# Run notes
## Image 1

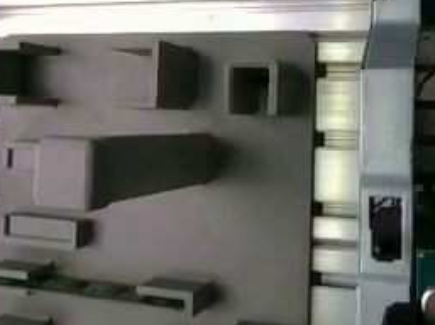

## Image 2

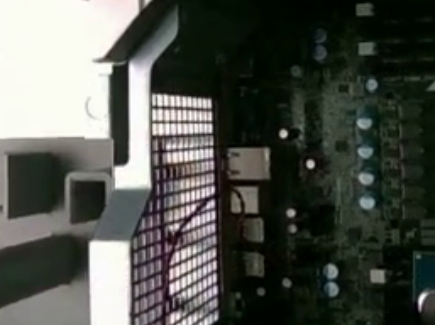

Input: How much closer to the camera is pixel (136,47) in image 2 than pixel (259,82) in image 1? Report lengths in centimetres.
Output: 12.0 cm.
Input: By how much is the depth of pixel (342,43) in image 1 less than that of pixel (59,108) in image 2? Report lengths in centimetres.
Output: 7.0 cm.
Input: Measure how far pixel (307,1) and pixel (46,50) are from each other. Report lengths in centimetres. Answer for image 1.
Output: 16.5 cm.
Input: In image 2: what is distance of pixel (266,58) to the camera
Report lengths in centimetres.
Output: 35.4 cm.
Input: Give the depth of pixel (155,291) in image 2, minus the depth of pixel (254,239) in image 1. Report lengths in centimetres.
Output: -13.0 cm.
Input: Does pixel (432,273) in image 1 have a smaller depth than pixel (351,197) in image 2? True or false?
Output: True.
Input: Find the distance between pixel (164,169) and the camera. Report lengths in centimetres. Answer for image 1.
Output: 33.9 cm.
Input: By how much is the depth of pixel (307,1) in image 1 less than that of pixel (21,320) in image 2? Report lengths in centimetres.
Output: 7.4 cm.
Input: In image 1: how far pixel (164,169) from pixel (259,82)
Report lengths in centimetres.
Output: 7.2 cm.
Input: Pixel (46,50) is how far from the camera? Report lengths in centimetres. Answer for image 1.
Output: 41.9 cm.
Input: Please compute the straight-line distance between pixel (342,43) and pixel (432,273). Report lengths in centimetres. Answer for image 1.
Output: 20.6 cm.
